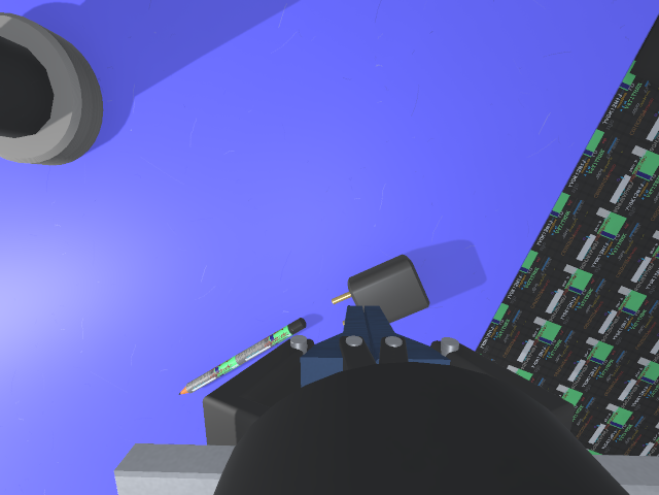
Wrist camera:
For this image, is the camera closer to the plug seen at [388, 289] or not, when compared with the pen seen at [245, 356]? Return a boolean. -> True
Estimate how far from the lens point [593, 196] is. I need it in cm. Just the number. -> 102.0
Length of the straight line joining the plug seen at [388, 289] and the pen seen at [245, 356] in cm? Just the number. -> 12.5
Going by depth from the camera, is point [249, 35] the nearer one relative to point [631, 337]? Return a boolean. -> True
